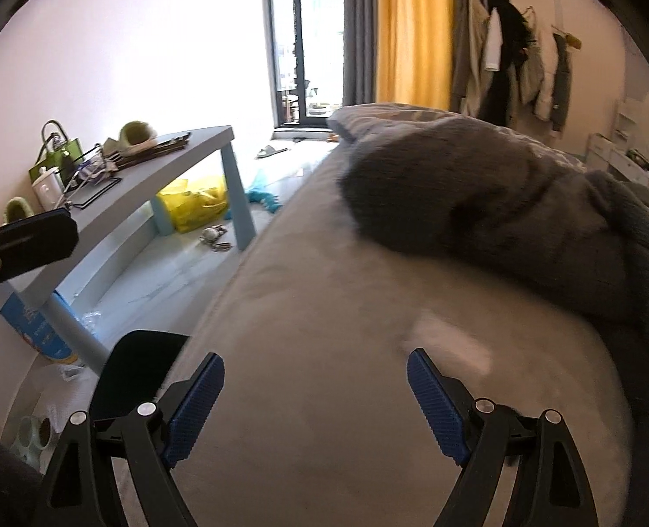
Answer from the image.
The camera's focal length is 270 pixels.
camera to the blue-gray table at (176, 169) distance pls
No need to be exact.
Approx. 523 millimeters.
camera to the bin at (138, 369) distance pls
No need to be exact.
Approx. 357 millimeters.
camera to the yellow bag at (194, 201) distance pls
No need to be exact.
Approx. 1034 millimeters.
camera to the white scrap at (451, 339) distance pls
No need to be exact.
Approx. 159 millimeters.
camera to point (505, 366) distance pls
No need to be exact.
Approx. 172 millimeters.
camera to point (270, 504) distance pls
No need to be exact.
Approx. 98 millimeters.
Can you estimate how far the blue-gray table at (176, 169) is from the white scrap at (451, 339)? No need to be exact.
Approx. 619 millimeters.
